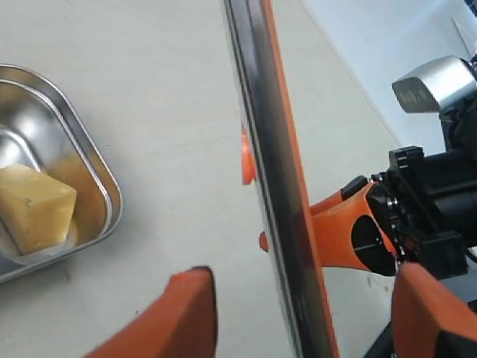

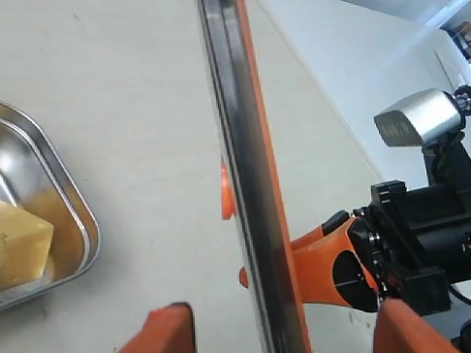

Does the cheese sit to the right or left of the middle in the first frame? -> Left.
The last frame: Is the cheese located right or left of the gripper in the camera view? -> Left.
